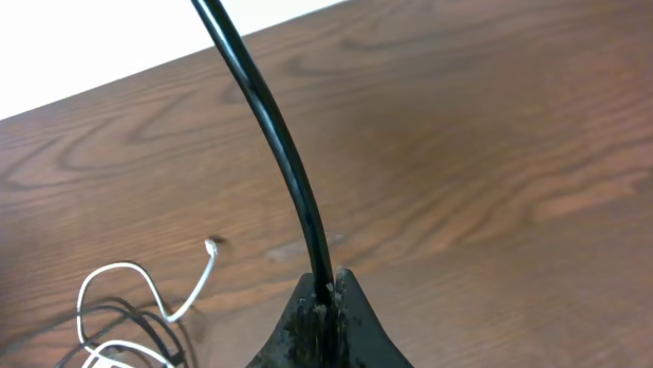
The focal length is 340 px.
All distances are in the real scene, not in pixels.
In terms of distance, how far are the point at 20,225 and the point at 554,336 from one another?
612 millimetres

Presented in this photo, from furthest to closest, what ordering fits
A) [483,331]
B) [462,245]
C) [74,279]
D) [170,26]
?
1. [170,26]
2. [74,279]
3. [462,245]
4. [483,331]

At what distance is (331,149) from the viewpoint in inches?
15.72

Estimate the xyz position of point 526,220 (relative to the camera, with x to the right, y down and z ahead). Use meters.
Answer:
(0.199, 0.036, 0.343)

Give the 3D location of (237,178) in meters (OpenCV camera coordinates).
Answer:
(-0.106, -0.007, 0.405)

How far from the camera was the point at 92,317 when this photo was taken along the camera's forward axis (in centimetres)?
37.4

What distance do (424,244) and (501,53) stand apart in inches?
9.79

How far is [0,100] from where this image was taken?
18.47 inches

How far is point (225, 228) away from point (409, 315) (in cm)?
21.5

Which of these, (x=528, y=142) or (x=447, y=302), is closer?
(x=447, y=302)

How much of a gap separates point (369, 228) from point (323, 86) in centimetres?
18.8

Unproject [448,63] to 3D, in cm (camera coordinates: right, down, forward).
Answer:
(14.7, -14.4, 41.3)

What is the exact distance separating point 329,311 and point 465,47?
43.0 cm

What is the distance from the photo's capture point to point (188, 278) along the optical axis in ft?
1.225

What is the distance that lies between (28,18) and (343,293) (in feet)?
1.640

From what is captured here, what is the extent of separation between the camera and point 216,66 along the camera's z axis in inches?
18.28

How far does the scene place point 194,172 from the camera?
41.6 centimetres

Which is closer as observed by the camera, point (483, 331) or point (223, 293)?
point (483, 331)

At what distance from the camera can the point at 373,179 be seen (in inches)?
14.96

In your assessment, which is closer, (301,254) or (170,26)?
(301,254)

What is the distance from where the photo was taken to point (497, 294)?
325 millimetres

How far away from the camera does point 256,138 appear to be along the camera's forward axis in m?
0.419

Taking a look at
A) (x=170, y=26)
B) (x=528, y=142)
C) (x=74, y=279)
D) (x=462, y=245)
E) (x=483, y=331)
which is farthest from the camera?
(x=170, y=26)
